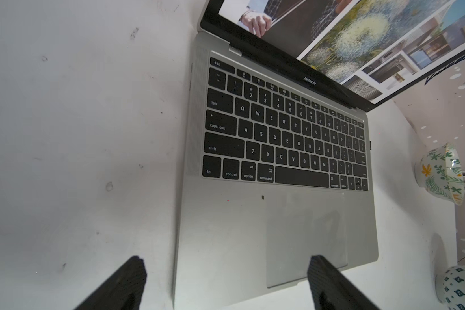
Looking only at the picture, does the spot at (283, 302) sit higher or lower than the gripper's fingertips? lower
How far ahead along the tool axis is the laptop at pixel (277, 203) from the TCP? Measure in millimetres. 93 millimetres
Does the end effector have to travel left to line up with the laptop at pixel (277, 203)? no
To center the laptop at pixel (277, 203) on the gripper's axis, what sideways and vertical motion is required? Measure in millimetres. right by 51 millimetres, down by 43 millimetres
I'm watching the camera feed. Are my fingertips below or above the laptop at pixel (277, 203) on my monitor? below
